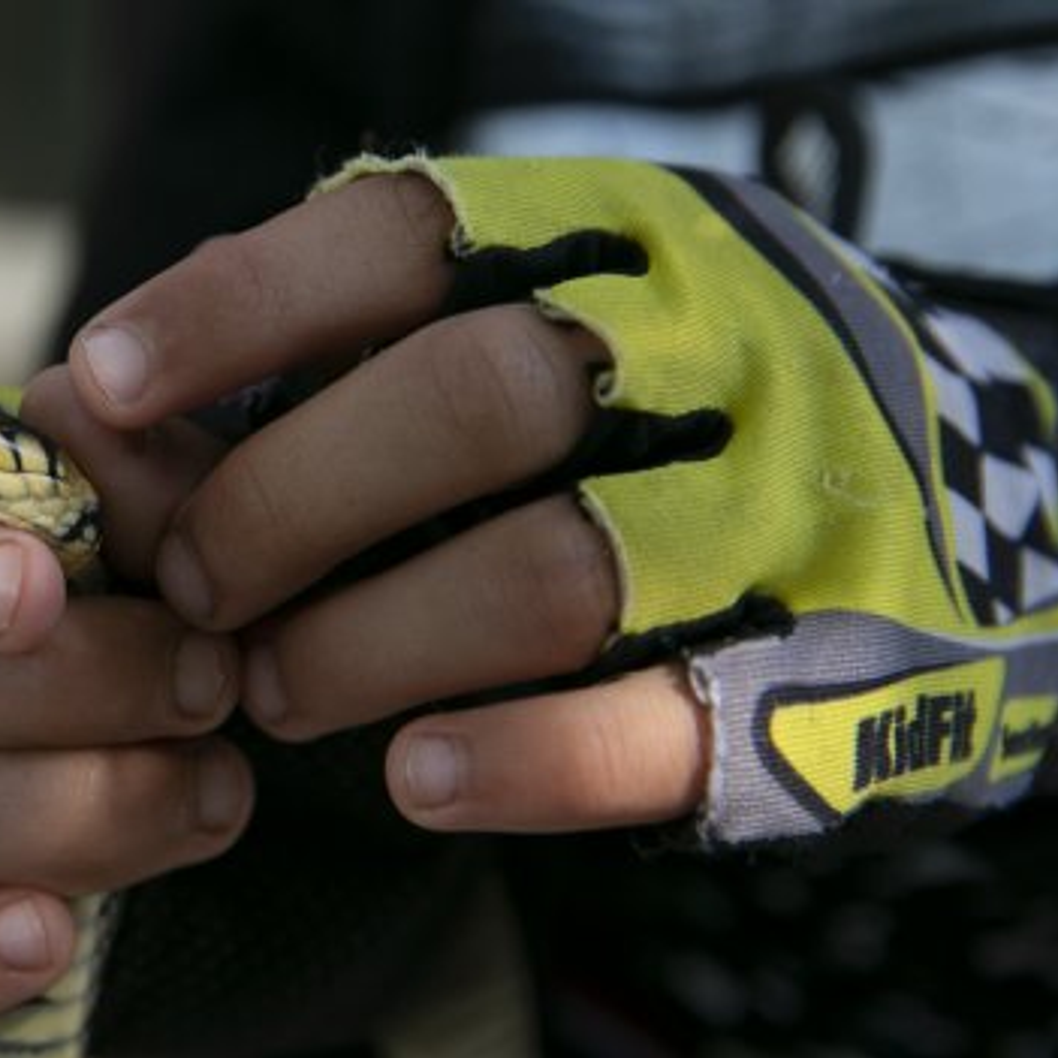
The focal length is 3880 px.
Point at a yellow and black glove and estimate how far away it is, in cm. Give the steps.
Location: (809, 489)
Edges: (562, 164), (1026, 791)
Size in the image = sqrt((1026 - 562)^2 + (791 - 164)^2) = 780 px
Physical size ≈ 7.8 cm
Depth = focal length * physical size / size in the image = 3880 * 7.8 / 780 = 38.8 cm
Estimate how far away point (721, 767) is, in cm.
37.3
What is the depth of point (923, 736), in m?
0.396
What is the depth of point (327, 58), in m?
0.548
